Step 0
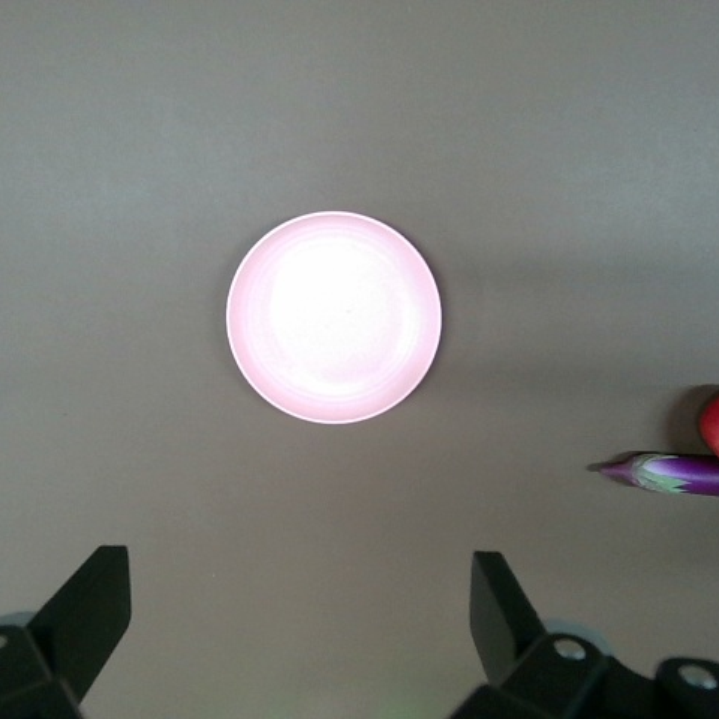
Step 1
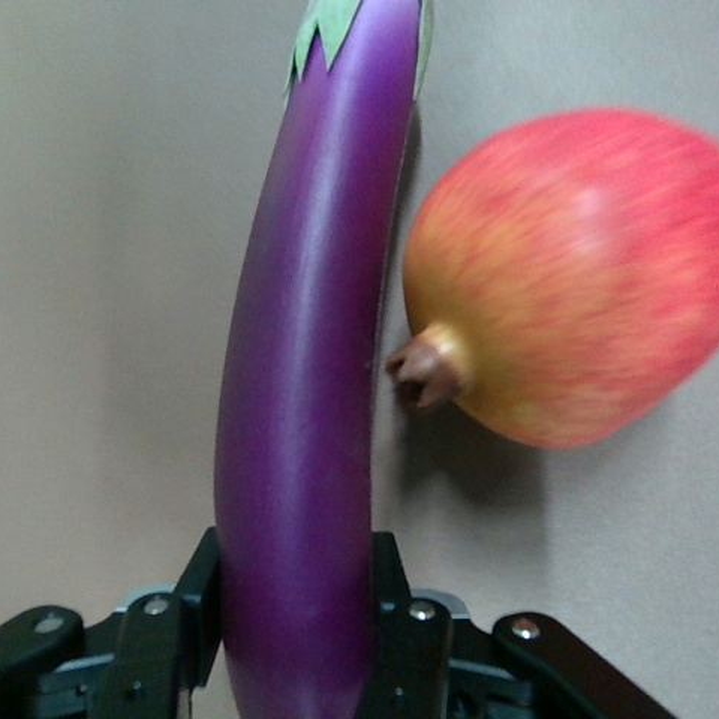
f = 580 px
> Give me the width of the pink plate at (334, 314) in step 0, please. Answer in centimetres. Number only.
20.6
